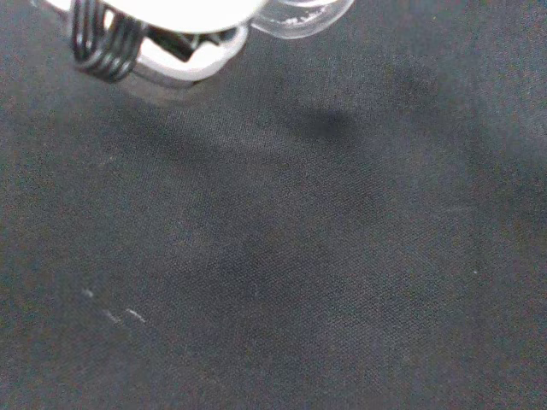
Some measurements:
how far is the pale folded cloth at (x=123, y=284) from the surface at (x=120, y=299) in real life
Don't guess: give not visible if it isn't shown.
not visible
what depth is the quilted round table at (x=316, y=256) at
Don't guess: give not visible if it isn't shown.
not visible
